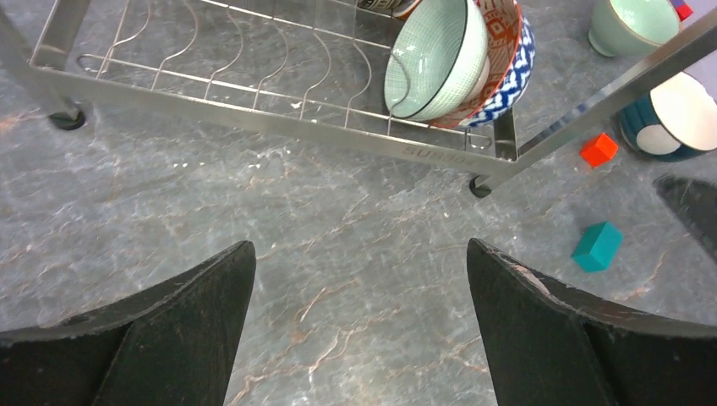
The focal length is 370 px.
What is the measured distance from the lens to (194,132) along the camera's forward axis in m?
0.324

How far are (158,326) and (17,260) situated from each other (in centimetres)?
27.5

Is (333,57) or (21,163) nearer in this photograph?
(21,163)

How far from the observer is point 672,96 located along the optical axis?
16.85 inches

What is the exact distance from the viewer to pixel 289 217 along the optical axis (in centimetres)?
32.3

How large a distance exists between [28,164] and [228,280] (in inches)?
10.92

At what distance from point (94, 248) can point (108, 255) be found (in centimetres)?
1.2

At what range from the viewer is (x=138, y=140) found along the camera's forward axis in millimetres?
309

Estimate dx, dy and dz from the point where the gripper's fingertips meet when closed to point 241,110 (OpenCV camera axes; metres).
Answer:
(-0.086, -0.086, 0.112)

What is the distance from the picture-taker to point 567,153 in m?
0.437

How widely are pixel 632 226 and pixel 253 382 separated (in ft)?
1.455

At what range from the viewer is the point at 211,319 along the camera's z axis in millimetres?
106

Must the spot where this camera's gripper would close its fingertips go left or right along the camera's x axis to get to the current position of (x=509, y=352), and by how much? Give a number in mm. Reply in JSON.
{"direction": "right", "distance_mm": 44}

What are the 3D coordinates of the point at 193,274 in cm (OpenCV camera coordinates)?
(-5.0, 2.1, 10.6)

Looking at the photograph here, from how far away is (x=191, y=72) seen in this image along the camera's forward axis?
343 mm

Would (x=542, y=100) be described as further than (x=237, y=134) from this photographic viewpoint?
Yes

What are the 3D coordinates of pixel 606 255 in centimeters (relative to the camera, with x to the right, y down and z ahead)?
(24.9, 5.3, 37.1)

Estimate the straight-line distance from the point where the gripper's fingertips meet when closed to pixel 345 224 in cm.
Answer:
18.6

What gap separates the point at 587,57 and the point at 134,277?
0.599 meters

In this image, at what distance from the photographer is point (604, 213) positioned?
1.385 feet

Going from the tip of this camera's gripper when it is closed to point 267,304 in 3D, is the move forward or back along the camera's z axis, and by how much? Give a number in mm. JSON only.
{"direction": "forward", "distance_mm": 146}

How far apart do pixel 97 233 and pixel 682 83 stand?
638 millimetres

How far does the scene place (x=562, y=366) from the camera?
0.078 m

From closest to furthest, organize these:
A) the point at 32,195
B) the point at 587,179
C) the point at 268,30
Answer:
1. the point at 32,195
2. the point at 268,30
3. the point at 587,179

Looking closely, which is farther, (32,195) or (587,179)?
(587,179)

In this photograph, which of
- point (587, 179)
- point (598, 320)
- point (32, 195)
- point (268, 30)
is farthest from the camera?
point (587, 179)

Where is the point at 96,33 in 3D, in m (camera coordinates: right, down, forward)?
(-0.244, -0.156, 0.330)
